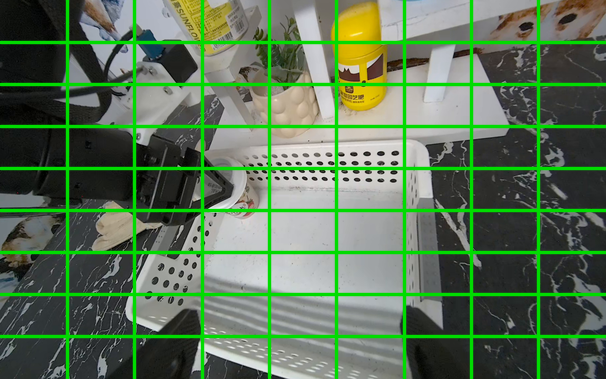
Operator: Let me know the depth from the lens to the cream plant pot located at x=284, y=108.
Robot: The cream plant pot located at x=284, y=108 appears at a camera distance of 13 inches.
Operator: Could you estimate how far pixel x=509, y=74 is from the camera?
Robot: The camera is separated from pixel x=509, y=74 by 13 inches.
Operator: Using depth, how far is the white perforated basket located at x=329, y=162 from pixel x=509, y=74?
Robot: The distance separating the white perforated basket located at x=329, y=162 and pixel x=509, y=74 is roughly 12 inches.
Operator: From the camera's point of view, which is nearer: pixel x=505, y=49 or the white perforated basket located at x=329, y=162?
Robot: Of pixel x=505, y=49 and the white perforated basket located at x=329, y=162, the shallower in depth is the white perforated basket located at x=329, y=162.
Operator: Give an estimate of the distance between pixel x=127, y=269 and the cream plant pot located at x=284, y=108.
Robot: The distance of pixel x=127, y=269 from the cream plant pot located at x=284, y=108 is about 14 inches.
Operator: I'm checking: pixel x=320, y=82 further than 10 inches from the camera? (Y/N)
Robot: Y
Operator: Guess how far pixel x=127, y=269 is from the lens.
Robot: The camera depth at pixel x=127, y=269 is 15 inches.
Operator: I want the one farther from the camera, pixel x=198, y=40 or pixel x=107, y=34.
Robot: Between pixel x=198, y=40 and pixel x=107, y=34, the greater distance from the camera belongs to pixel x=107, y=34.
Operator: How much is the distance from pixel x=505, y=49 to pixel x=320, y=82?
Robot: Straight-line distance, pixel x=505, y=49 to pixel x=320, y=82: 13 inches.
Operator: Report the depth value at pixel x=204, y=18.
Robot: The camera sees pixel x=204, y=18 at a depth of 10 inches.
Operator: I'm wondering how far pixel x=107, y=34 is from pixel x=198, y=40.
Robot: The distance separating pixel x=198, y=40 and pixel x=107, y=34 is roughly 19 inches.
